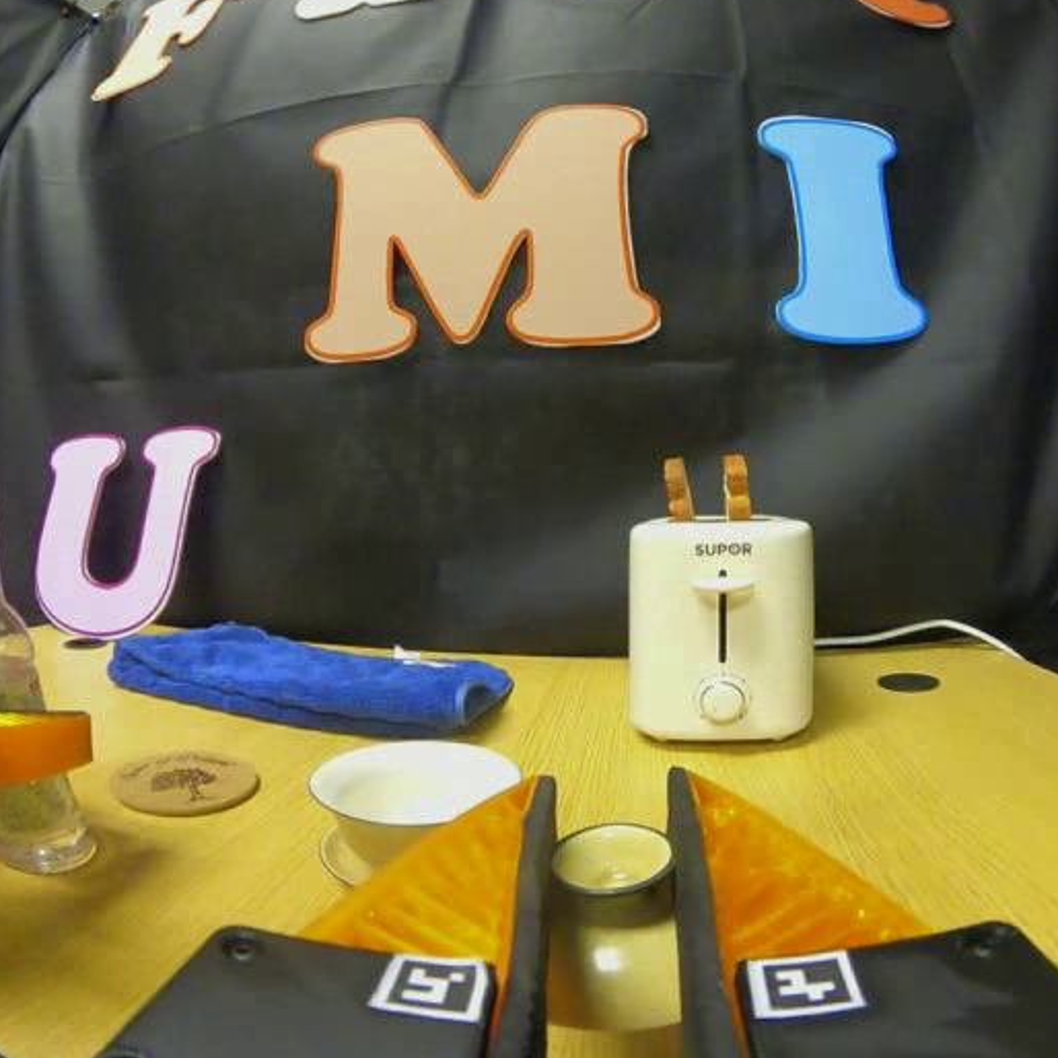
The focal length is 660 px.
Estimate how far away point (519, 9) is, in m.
0.670
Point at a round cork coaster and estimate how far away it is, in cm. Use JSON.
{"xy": [182, 783], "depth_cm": 30.2}
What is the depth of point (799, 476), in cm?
71.4
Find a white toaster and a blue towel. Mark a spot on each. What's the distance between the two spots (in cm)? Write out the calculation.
White toaster: at (723, 591), depth ~ 43.5 cm
Blue towel: at (229, 669), depth ~ 48.4 cm
Offset across the image ~ 42.0 cm
Depth offset = 48.4 - 43.5 = 4.9 cm
Distance = sqrt(offset across the image**2 + depth offset**2) = sqrt(42.0**2 + 4.9**2) = 42.3 cm
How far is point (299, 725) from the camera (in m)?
0.438
